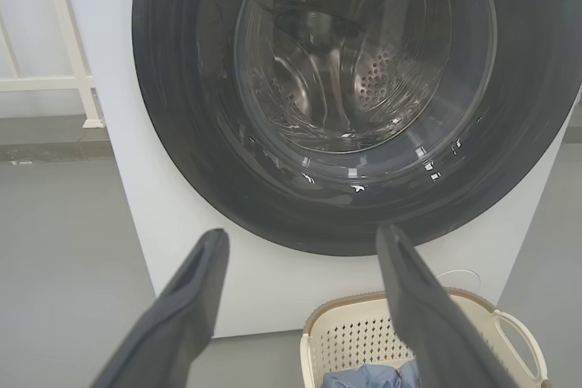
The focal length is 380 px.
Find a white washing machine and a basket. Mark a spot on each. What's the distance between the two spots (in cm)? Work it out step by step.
White washing machine: pixel (339, 46), depth ≈ 46.3 cm
Basket: pixel (349, 340), depth ≈ 56.6 cm
Gap across the image ≈ 40.5 cm
Depth gap = 56.6 − 46.3 = 10.3 cm
Straight-line distance = √(gap across the image² + depth gap²) = √(40.5² + 10.3²) = 41.8 cm
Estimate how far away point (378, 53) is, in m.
0.470
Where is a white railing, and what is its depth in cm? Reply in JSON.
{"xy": [17, 82], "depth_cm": 102.6}
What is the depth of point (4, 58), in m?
0.994
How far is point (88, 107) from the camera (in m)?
1.087
